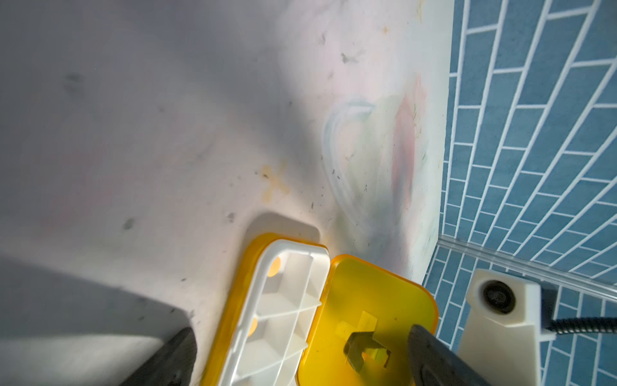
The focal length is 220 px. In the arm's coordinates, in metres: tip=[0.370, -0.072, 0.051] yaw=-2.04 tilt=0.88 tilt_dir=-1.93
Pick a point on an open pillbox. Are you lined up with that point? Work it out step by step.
Open pillbox: at (280, 314)
Spot straight below the gripper: (262, 299)
Offset right in the picture ≈ 0.007 m
Offset up in the picture ≈ -0.012 m
Picture right, in the arm's axes = (cos(yaw), sin(yaw)) = (cos(-2.04), sin(-2.04)) = (-0.452, -0.892)
Picture up, in the arm's axes = (-sin(yaw), cos(yaw)) = (0.892, -0.452)
Move = offset right × picture right + offset up × picture up = 0.007 × (-0.452, -0.892) + (-0.012) × (0.892, -0.452) = (-0.014, -0.001) m
Goal = tip + move = (0.370, -0.072) + (-0.014, -0.001) = (0.356, -0.073) m
Distance to move = √((-0.014)² + (-0.001)²) = 0.014 m
Lined up (within 0.02 m)? 0.014 < 0.02, so yes
